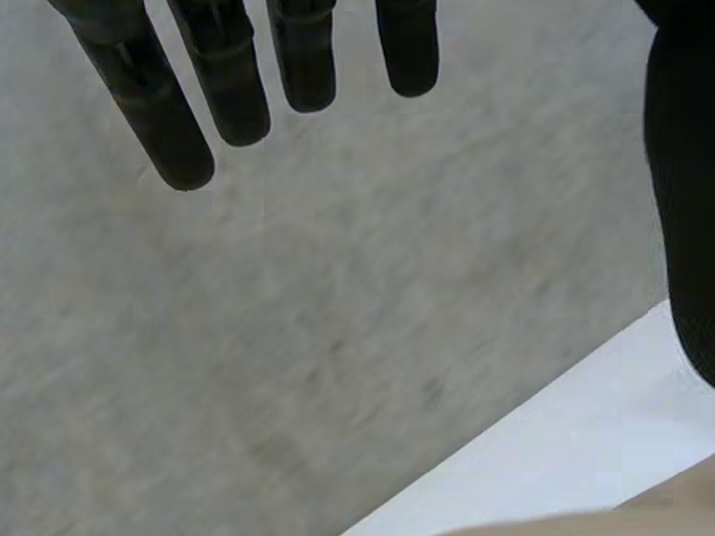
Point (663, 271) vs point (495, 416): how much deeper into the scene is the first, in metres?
by 0.144m
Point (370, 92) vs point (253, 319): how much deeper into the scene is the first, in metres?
by 0.095m
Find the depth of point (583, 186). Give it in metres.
Depth: 0.822m.
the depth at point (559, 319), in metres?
Approximately 0.770m.
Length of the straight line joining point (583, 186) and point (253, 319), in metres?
Roughly 0.475m.
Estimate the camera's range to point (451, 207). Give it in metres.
0.737m or so.
